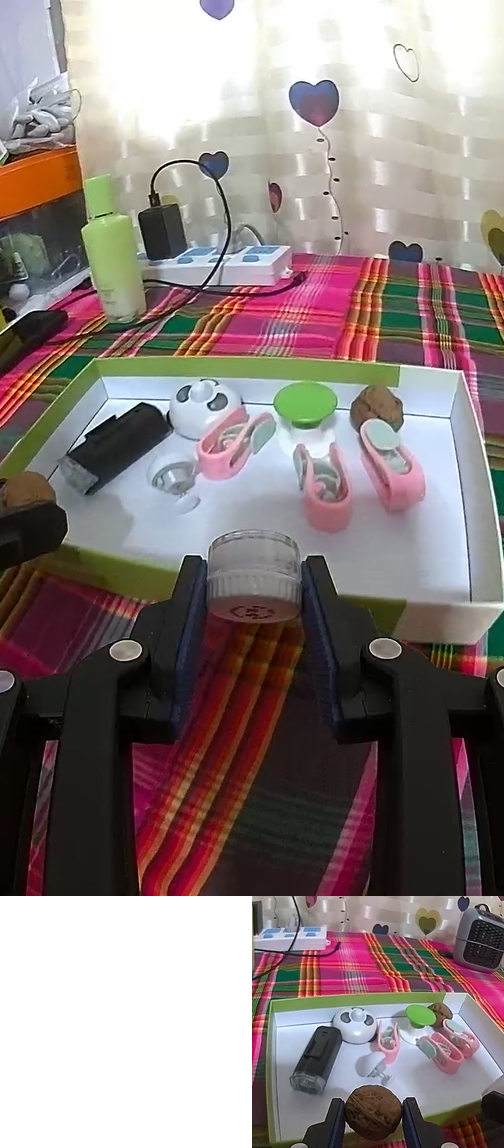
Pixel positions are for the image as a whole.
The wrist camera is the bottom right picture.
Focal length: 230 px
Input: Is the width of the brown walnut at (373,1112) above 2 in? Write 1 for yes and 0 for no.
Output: 0
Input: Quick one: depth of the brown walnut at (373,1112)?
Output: The depth is 10.8 cm.
